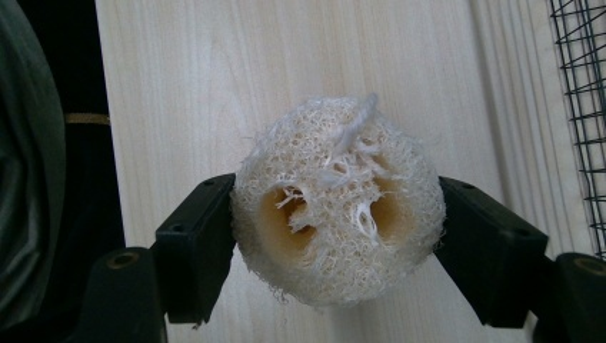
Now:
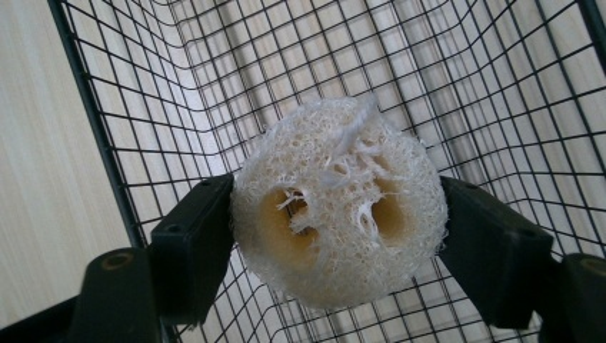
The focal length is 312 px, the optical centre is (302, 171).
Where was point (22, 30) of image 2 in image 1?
out of view
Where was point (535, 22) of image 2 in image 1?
out of view
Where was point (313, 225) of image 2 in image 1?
moved
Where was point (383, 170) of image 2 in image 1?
moved
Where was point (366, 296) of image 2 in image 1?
moved
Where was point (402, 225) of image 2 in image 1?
moved
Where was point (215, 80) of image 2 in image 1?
out of view
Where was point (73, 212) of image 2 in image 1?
[348, 86]
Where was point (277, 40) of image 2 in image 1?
out of view
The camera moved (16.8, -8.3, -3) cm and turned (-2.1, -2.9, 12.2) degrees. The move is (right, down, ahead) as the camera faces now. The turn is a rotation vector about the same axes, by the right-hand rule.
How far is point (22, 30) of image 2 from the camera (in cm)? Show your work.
Match in image 1: out of view, so can't triangulate
Depth ≈ 19.9 cm
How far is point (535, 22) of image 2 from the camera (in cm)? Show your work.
Match in image 1: out of view, so can't triangulate
Depth ≈ 14.9 cm
